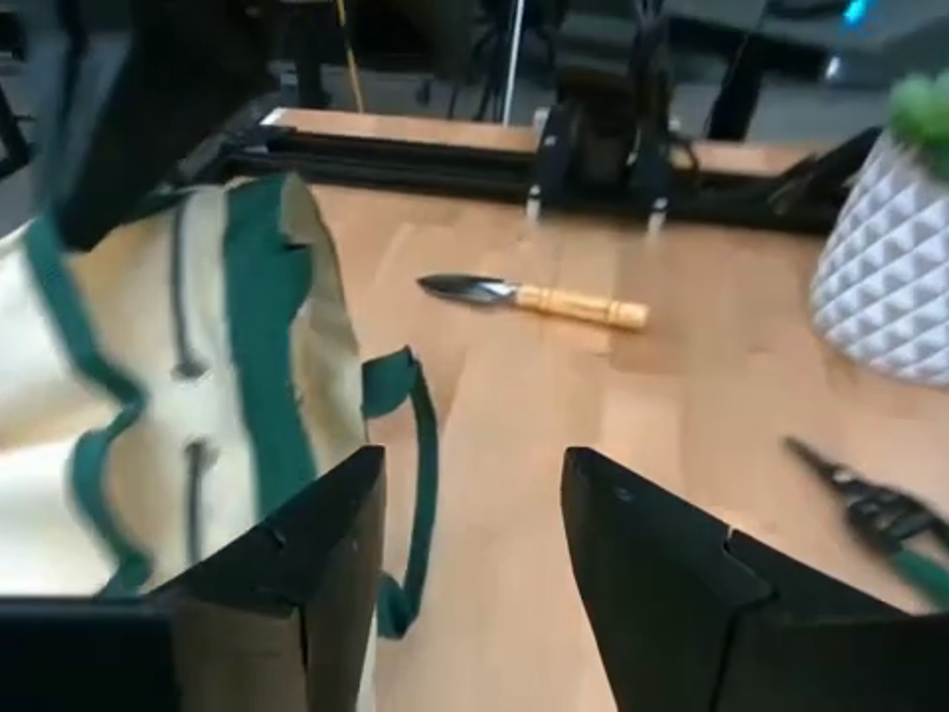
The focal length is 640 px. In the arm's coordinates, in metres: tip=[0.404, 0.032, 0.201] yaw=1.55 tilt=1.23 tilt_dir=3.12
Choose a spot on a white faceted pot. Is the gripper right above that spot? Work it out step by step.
White faceted pot: at (928, 273)
Going straight down, the gripper lands: below the picture
Offset right in the picture ≈ 0.284 m
Offset up in the picture ≈ 0.242 m
Picture right, in the arm's axes = (cos(yaw), sin(yaw)) = (cos(1.55), sin(1.55)) = (0.021, 1.000)
Picture up, in the arm's axes = (-sin(yaw), cos(yaw)) = (-1.000, 0.021)
Move = offset right × picture right + offset up × picture up = 0.284 × (0.021, 1.000) + 0.242 × (-1.000, 0.021) = (-0.236, 0.289) m
Goal = tip + move = (0.404, 0.032) + (-0.236, 0.289) = (0.168, 0.321) m
Length of the move = √((-0.236)² + 0.289²) = 0.373 m
Lined up (within 0.02 m)? 0.373 ≥ 0.02, so no
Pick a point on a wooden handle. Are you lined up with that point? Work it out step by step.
Wooden handle: at (625, 315)
Going straight down, the gripper lands: below the picture
Offset right in the picture ≈ 0.136 m
Offset up in the picture ≈ 0.295 m
Picture right, in the arm's axes = (cos(yaw), sin(yaw)) = (cos(1.55), sin(1.55)) = (0.021, 1.000)
Picture up, in the arm's axes = (-sin(yaw), cos(yaw)) = (-1.000, 0.021)
Move = offset right × picture right + offset up × picture up = 0.136 × (0.021, 1.000) + 0.295 × (-1.000, 0.021) = (-0.292, 0.142) m
Goal = tip + move = (0.404, 0.032) + (-0.292, 0.142) = (0.112, 0.174) m
Length of the move = √((-0.292)² + 0.142²) = 0.325 m
Lined up (within 0.02 m)? 0.325 ≥ 0.02, so no
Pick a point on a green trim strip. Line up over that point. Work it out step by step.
Green trim strip: at (101, 372)
Going straight down, the gripper lands: below the picture
Offset right in the picture ≈ -0.096 m
Offset up in the picture ≈ 0.060 m
Picture right, in the arm's axes = (cos(yaw), sin(yaw)) = (cos(1.55), sin(1.55)) = (0.021, 1.000)
Picture up, in the arm's axes = (-sin(yaw), cos(yaw)) = (-1.000, 0.021)
Move = offset right × picture right + offset up × picture up = -0.096 × (0.021, 1.000) + 0.060 × (-1.000, 0.021) = (-0.062, -0.095) m
Goal = tip + move = (0.404, 0.032) + (-0.062, -0.095) = (0.342, -0.063) m
Length of the move = √((-0.062)² + (-0.095)²) = 0.113 m
Lined up already (within 0.02 m)? 0.113 ≥ 0.02, so no
